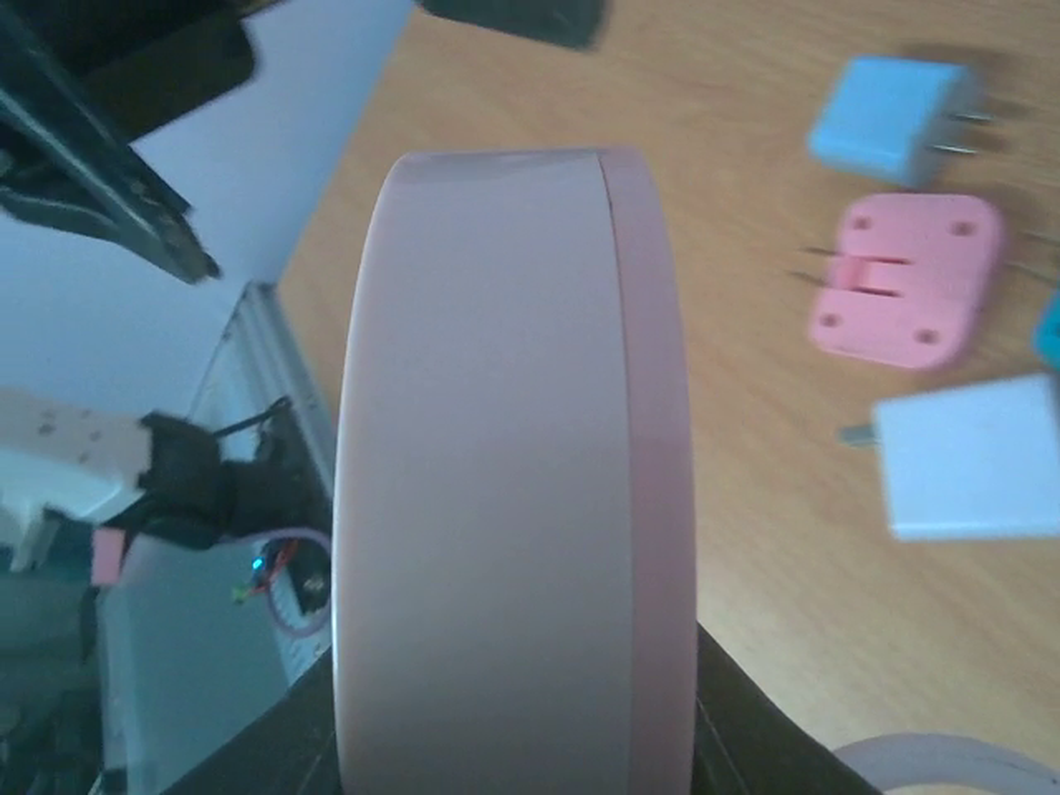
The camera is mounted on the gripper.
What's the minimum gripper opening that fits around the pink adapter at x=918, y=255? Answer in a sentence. I'd say 5.4 centimeters.
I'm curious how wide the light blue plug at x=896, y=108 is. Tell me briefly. About 4.9 centimeters.
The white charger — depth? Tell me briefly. Close to 20.5 centimeters.
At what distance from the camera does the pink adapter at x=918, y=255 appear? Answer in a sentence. It's roughly 23.7 centimeters from the lens.
